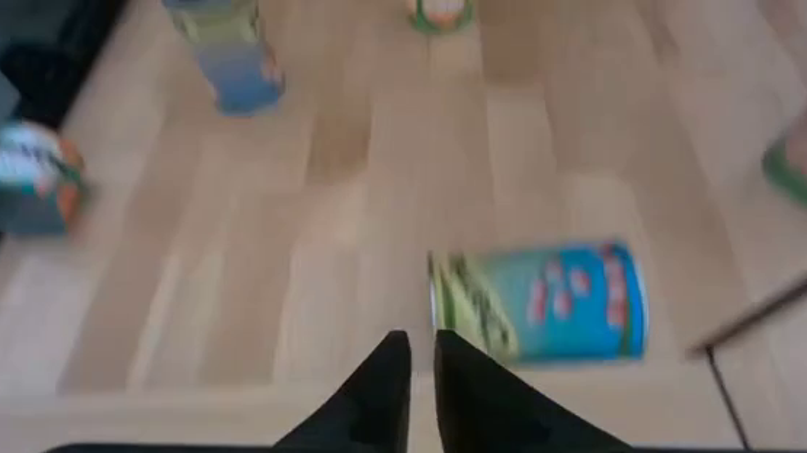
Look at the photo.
Q1. how wide would u say the can @ (543,304) is
A1. It's about 5.5 centimeters across.

Q2. Can u tell how long the can @ (543,304) is
A2. Best guess, 9.7 centimeters.

